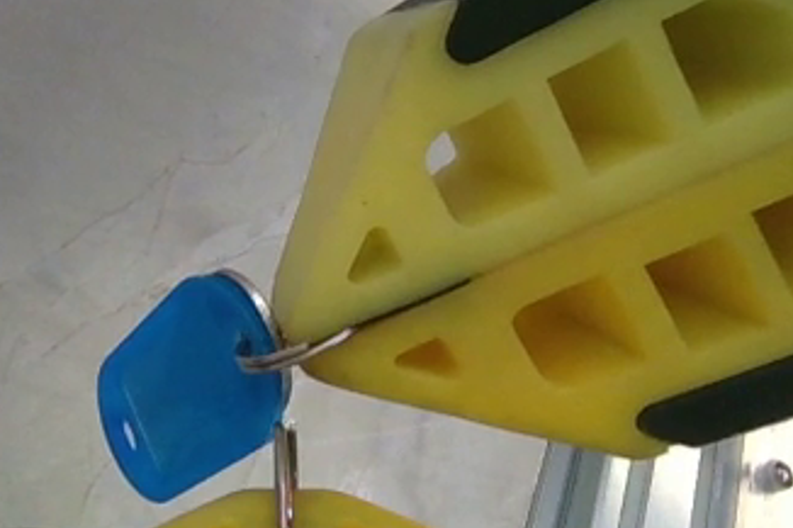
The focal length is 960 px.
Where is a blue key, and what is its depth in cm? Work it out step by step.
Location: (186, 395)
Opposite edges: (105, 431), (274, 334)
Size in the image = √((274 - 105)² + (431 - 334)²) = 195 px
Physical size ≈ 2.1 cm
Distance = focal length · physical size / size in the image = 960 · 2.1 / 195 = 10.3 cm
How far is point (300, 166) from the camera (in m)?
0.34
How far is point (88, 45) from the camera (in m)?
0.33
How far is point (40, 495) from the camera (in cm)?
25.3
